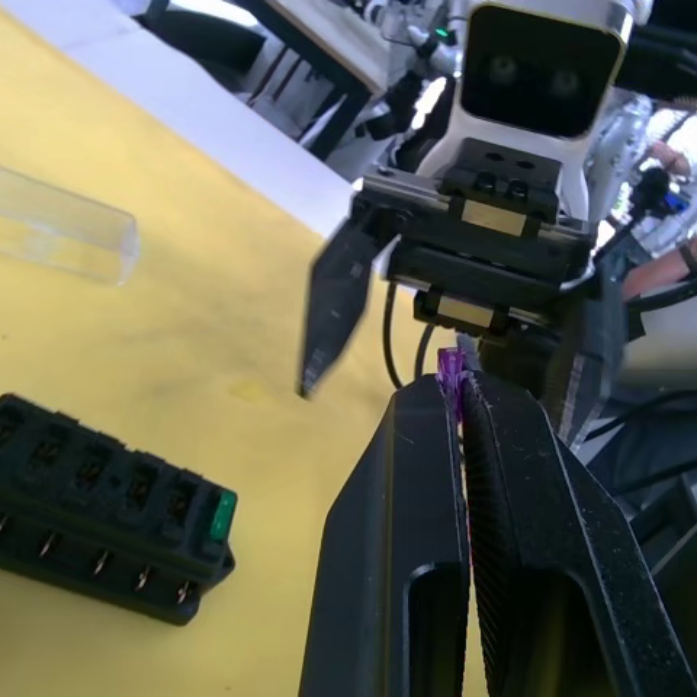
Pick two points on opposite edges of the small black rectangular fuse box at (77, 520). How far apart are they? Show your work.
Real size ~ 5.0 cm
Endpoints: (56, 585), (106, 435)
Size in the image = sqrt((106 - 56)**2 + (585 - 435)**2) = 158 px
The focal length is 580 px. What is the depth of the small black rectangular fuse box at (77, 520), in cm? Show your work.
Depth = focal length * real size / size in the image = 580 * 5.0 / 158 = 18.4 cm
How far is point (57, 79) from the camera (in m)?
0.442
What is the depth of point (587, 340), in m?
0.158
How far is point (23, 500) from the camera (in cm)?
17.6
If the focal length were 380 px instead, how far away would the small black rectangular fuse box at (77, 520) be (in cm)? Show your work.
Depth = focal length * real size / size in the image = 380 * 5.0 / 158 = 12.0 cm
